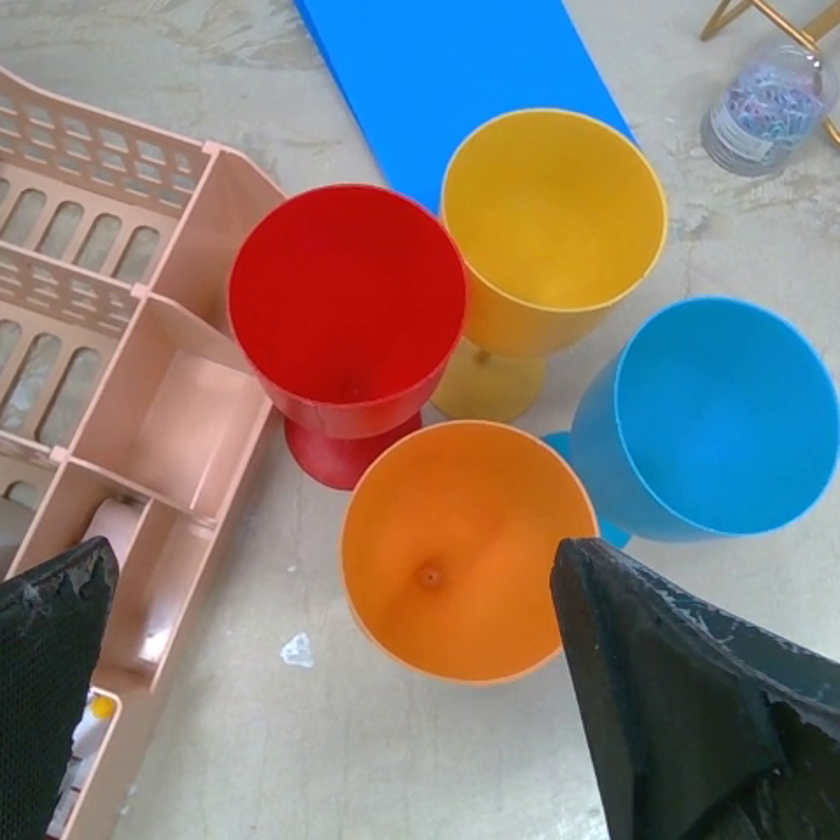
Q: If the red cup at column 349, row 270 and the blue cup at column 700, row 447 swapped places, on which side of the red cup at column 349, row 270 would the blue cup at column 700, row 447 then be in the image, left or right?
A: left
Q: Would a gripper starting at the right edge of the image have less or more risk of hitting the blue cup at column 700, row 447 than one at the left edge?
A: more
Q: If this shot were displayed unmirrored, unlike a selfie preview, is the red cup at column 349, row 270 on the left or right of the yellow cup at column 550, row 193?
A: left
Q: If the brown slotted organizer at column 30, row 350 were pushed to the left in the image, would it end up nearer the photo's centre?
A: no
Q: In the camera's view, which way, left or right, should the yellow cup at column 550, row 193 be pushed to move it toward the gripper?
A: left
